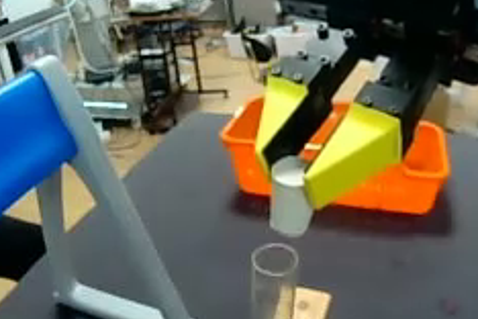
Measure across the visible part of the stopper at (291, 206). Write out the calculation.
Actual size ≈ 3.4 cm
Edge pixels: (291, 156), (291, 236)
Size in pixels = 236 − 156 = 80 px
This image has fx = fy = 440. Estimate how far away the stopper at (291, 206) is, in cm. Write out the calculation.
Depth = focal length × actual size ÷ size in pixels = 440 × 3.4 ÷ 80 = 18.7 cm
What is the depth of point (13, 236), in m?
1.055
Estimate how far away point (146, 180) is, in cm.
66.3
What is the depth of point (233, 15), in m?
3.891
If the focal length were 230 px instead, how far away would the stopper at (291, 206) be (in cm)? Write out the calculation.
Depth = focal length × actual size ÷ size in pixels = 230 × 3.4 ÷ 80 = 9.8 cm
